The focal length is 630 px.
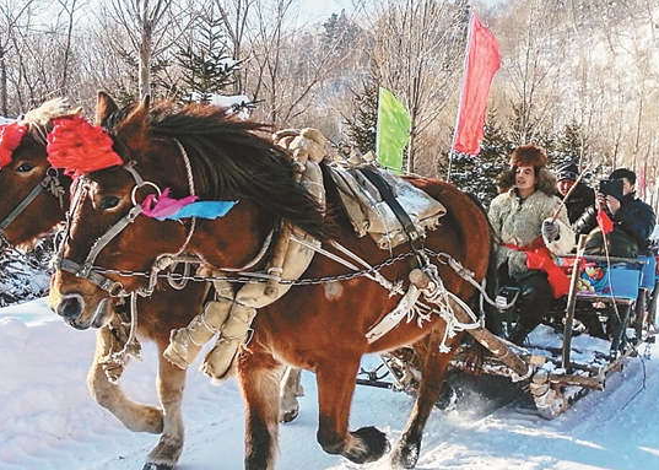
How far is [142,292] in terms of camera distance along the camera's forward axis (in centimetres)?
277

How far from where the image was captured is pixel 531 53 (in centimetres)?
1640

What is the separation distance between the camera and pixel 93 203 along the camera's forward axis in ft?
8.39

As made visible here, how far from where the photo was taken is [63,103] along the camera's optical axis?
13.4ft

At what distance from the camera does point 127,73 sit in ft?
48.3

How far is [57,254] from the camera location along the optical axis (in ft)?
8.34

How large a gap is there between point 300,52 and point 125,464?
39.0 ft

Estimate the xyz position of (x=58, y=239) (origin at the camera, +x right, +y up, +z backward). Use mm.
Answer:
(-1154, -22, -2766)

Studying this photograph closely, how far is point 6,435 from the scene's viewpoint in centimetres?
407

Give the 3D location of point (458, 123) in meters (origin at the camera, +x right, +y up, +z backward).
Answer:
(1.60, 1.39, -7.73)

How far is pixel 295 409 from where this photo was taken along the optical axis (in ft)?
15.4

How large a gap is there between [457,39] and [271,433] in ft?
41.1

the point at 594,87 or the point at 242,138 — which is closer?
the point at 242,138

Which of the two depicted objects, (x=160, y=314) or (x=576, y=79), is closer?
(x=160, y=314)

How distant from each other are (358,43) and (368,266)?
10922 mm

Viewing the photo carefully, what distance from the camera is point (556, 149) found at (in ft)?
69.5

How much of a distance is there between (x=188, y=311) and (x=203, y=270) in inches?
33.0

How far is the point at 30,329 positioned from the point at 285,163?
3.00 meters

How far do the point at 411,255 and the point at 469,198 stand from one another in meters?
1.26

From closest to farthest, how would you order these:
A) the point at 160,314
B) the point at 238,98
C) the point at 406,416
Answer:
1. the point at 160,314
2. the point at 406,416
3. the point at 238,98

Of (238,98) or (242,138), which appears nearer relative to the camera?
(242,138)

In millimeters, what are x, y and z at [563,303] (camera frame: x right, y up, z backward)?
(1998, -585, -5221)

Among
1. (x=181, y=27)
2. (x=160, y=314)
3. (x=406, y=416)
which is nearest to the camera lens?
(x=160, y=314)
